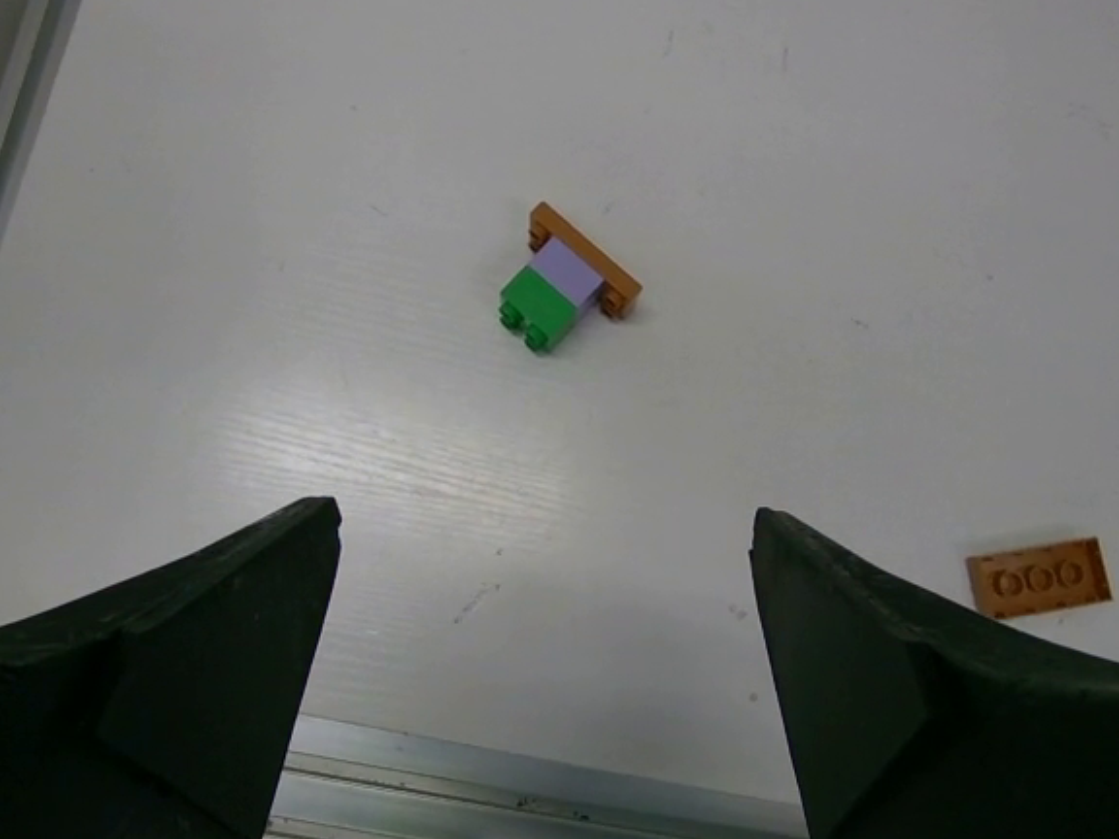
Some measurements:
- Which way, right or left in the camera view, would the flat orange-brown lego at pixel (1038,577) need to slide to close the horizontal gap with the green lego at pixel (542,305)?
- Left
- To line the green lego at pixel (542,305) up vertically with the flat orange-brown lego at pixel (1038,577) in the picture, must the green lego at pixel (542,305) slide to the left?
- No
- If you scatter-plot the objects' pixel coordinates on matplotlib's default y-up axes without inverting them, which of the flat orange-brown lego at pixel (1038,577) or the green lego at pixel (542,305) is plotted lower?
- The green lego
